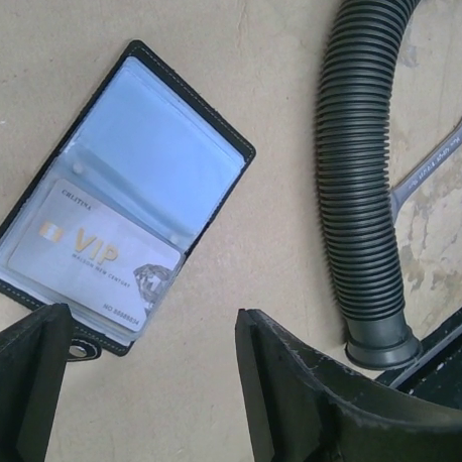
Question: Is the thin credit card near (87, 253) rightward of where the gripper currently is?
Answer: No.

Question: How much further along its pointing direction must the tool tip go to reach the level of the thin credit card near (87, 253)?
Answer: 0.076 metres.

